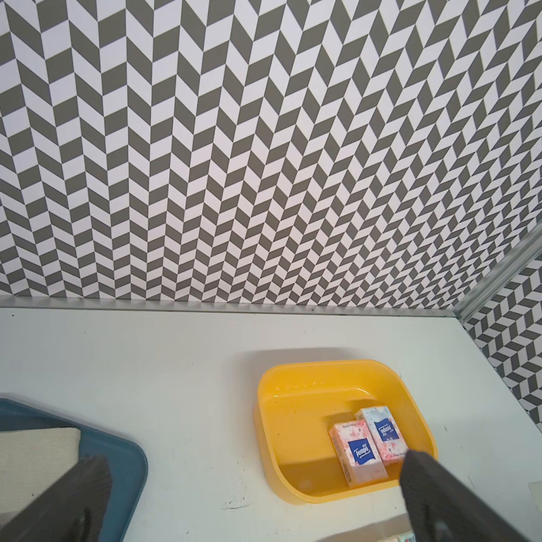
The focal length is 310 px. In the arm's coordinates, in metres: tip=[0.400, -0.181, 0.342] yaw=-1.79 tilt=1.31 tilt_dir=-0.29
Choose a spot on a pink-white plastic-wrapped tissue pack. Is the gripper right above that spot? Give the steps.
Pink-white plastic-wrapped tissue pack: pixel (350, 435)
Where the gripper would land: below the image
Gap right in the image ≈ 0.249 m
Gap up in the image ≈ 0.145 m
Image right, in the arm's axes = (cos(yaw), sin(yaw)) = (cos(-1.79), sin(-1.79)) = (-0.217, -0.976)
Image up, in the arm's axes = (-sin(yaw), cos(yaw)) = (0.976, -0.217)
Move = gap right × image right + gap up × image up = 0.249 × (-0.217, -0.976) + 0.145 × (0.976, -0.217) = (0.087, -0.274) m
New position = tip + move = (0.400, -0.181) + (0.087, -0.274) = (0.487, -0.455) m
Length of the move = √(0.087² + (-0.274)²) = 0.287 m
Lined up (within 0.02 m)? 0.287 ≥ 0.02, so no
